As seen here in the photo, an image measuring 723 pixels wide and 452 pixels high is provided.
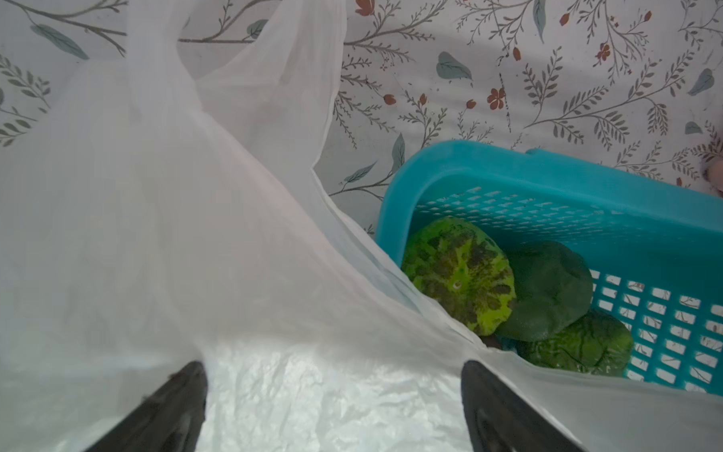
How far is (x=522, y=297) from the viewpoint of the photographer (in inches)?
7.27

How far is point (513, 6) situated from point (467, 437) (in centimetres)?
28.2

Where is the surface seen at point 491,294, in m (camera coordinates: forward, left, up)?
(0.159, -0.073, -0.037)

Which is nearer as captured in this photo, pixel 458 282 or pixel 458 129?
pixel 458 282

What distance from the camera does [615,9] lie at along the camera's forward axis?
8.87 inches

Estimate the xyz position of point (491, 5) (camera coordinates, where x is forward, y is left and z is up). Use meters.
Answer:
(0.204, -0.095, 0.153)

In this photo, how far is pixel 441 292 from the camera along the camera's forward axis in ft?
0.525

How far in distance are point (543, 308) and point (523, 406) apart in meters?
0.134

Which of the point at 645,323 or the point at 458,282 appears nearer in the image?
the point at 458,282

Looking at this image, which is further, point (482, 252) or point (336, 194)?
point (336, 194)

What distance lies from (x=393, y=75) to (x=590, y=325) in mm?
215

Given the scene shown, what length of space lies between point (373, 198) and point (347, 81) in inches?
3.23

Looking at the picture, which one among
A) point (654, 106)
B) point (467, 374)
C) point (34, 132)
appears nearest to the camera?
point (467, 374)

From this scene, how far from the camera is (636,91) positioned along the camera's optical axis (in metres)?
0.242

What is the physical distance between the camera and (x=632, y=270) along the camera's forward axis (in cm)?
23.1

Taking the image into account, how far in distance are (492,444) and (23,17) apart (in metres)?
0.319

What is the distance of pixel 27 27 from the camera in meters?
0.151

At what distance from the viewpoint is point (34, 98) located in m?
0.157

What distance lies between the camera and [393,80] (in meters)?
0.198

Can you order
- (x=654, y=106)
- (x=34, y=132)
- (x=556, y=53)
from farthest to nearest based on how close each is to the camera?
(x=654, y=106), (x=556, y=53), (x=34, y=132)

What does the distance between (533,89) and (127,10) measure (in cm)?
29.6

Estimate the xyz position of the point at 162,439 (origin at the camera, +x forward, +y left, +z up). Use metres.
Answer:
(0.075, 0.059, -0.059)

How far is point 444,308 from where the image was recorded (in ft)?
0.522
